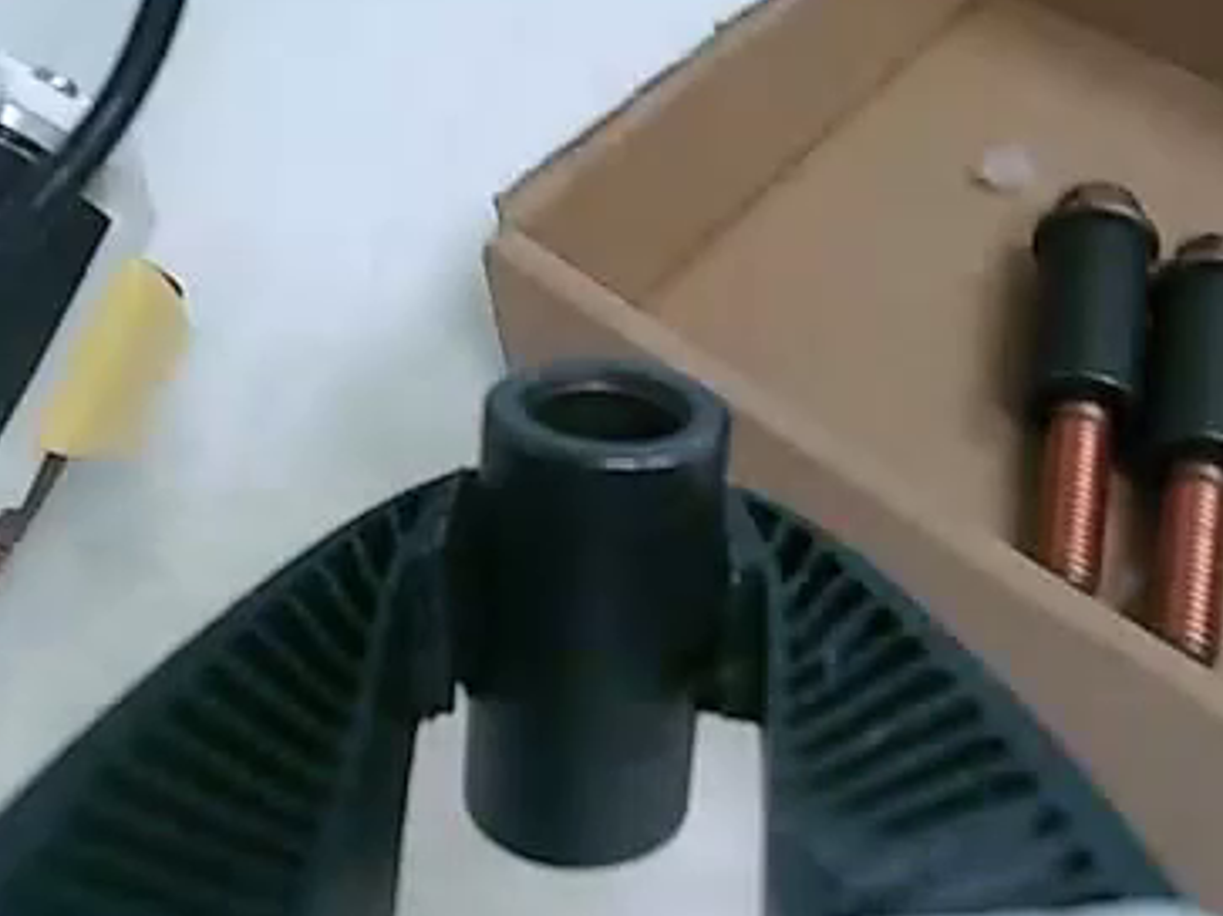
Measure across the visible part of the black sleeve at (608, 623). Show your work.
True span ≈ 4.1 cm
Endpoints: (601, 361), (616, 862)
Apparent span = √((616 - 601)² + (862 - 361)²) = 501 px
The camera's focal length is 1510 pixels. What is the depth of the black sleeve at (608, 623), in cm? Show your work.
Depth = focal length · true span / apparent span = 1510 · 4.1 / 501 = 12.4 cm
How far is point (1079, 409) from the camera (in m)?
0.244
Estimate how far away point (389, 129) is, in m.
0.324
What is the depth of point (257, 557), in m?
0.249
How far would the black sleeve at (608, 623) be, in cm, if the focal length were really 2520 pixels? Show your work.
Depth = focal length · true span / apparent span = 2520 · 4.1 / 501 = 20.6 cm
